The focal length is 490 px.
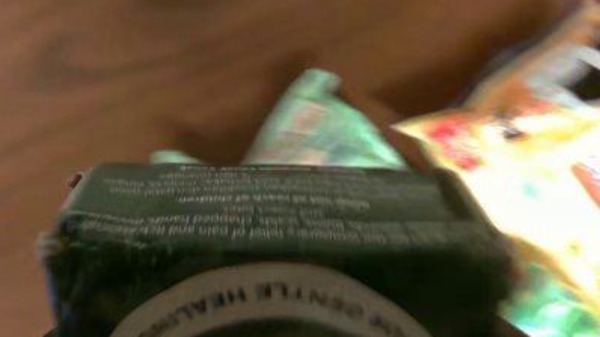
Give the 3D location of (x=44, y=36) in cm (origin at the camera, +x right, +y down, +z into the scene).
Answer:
(-15.6, -8.1, 28.4)

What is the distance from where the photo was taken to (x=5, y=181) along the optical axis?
0.269 m

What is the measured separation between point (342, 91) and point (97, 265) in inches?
10.00

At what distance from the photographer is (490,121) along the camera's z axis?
25.7 cm

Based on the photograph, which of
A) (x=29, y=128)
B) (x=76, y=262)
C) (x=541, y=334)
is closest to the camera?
(x=76, y=262)

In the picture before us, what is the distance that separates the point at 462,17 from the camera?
322mm

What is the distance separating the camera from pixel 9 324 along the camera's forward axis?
258mm

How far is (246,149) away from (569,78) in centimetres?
17.4

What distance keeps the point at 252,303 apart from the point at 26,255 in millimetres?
250

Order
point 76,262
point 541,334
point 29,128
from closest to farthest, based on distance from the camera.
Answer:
point 76,262 < point 541,334 < point 29,128

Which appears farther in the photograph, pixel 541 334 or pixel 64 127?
pixel 64 127

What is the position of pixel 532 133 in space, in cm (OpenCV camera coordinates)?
(11.6, -1.8, 25.4)

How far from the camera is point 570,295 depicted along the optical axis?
0.833ft

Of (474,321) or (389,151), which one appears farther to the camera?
(389,151)

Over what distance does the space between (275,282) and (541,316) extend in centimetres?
23.1

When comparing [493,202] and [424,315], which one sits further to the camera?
[493,202]

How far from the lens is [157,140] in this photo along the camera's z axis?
0.284 meters

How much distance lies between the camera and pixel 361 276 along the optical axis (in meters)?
0.066

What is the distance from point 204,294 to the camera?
65mm

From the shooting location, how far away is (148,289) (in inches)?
2.50

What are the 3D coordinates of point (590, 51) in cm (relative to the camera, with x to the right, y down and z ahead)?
(15.1, -6.1, 26.6)

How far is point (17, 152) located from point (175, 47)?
0.112 meters
